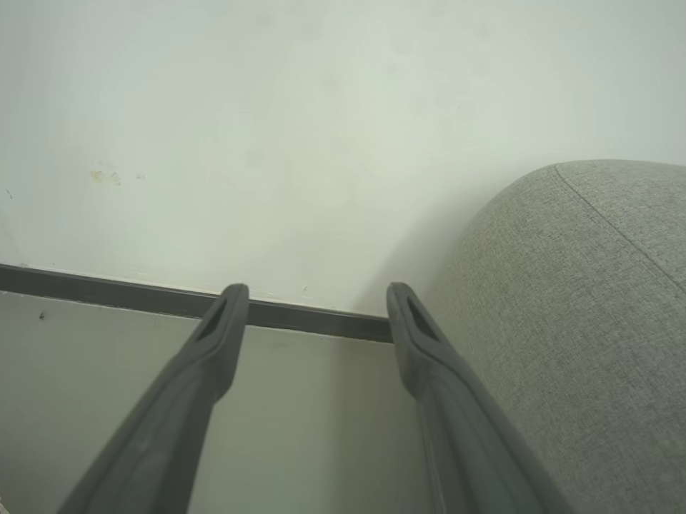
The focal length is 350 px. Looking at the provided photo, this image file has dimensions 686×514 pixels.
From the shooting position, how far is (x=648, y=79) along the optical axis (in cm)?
29.8

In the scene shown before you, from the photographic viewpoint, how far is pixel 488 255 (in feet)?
0.885

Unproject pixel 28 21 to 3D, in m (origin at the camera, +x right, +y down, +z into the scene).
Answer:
(-0.267, -0.201, 0.282)

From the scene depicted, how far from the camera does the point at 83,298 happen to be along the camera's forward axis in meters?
0.457

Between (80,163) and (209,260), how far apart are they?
0.166m

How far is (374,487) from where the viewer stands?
1.131 ft

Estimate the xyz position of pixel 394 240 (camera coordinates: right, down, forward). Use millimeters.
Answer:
(58, -19, 404)

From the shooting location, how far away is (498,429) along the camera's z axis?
0.063 metres

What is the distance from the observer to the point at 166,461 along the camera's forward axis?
58mm

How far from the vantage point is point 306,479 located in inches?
13.42

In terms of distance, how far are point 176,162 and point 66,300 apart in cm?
28.5

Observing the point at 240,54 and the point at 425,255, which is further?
the point at 425,255

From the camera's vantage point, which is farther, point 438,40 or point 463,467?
point 438,40

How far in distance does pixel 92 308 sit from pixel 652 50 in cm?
66.5

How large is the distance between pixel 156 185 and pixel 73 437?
0.918 feet

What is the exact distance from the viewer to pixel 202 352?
3.20 inches

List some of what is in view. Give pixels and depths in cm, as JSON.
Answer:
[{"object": "dark baseboard", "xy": [88, 290], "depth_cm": 45.1}, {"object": "grey seat", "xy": [622, 322], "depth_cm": 16.0}]

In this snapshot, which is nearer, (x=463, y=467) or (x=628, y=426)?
(x=463, y=467)
